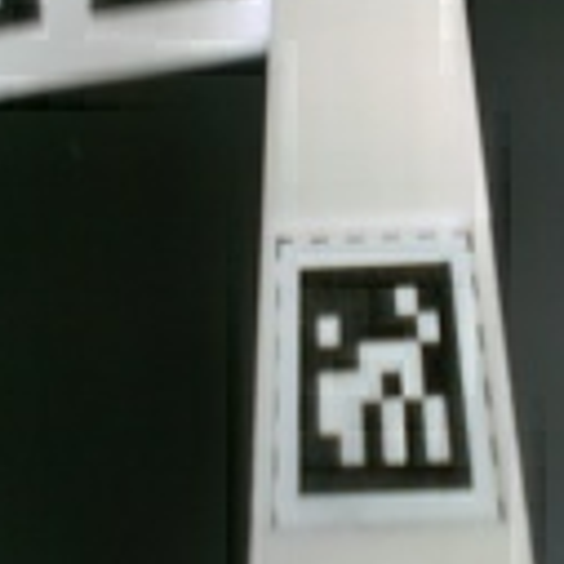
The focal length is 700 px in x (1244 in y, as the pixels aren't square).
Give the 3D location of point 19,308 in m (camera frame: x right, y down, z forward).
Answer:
(-0.076, 0.005, 0.212)

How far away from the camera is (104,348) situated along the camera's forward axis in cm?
21.2

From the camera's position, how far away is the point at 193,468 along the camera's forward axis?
0.21 metres

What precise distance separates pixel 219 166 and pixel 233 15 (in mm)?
28

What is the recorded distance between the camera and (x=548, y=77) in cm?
23.0

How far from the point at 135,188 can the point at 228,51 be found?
0.125 feet

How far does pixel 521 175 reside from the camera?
0.22 meters

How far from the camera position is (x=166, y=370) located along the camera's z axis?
211 millimetres

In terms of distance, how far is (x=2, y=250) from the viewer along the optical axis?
21.5cm

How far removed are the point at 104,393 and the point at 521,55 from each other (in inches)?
5.76

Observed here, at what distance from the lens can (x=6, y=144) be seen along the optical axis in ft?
0.72

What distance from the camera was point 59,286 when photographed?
0.701 feet

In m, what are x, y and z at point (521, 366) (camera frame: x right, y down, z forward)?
(0.075, 0.015, 0.215)

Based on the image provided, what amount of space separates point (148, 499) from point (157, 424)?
0.01m

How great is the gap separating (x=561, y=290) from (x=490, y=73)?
1.82 inches

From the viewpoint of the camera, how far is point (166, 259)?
0.709ft

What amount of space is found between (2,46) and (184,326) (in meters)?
0.07

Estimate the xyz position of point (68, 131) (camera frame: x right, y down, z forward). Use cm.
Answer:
(-6.4, -2.5, 22.1)
